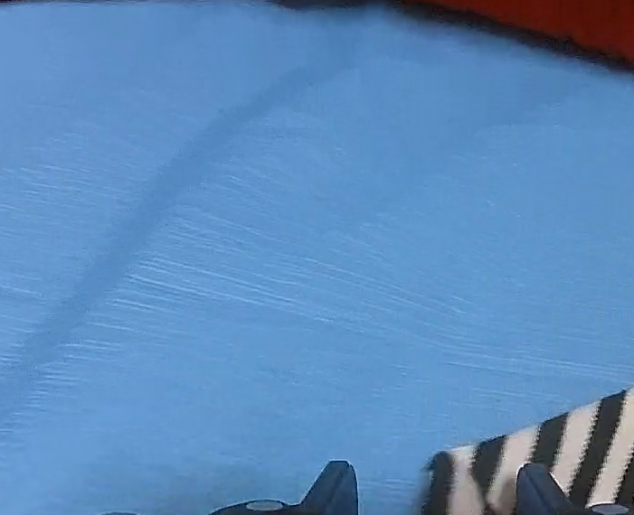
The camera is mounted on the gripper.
Tell me how far into the scene pixel (506, 469) sits, measured from the camera. Use centimetres. Tell me briefly. Estimated at 16.7cm.
Tell me how far into the scene pixel (430, 88) sits, measured from the camera. Use centimetres. Tell me briefly. Estimated at 27.0cm.
Tell me how far into the scene pixel (99, 64) sits, measured from the camera. Use centimetres. Tell me briefly. Estimated at 26.5cm.
Tell me how far into the scene pixel (405, 110) sits, measured from the camera. Use centimetres. Tell me briefly. Estimated at 26.0cm.
Tell me how far into the scene pixel (592, 395) sits, measured from the camera. Use centimetres. Tell me briefly. Estimated at 19.3cm.
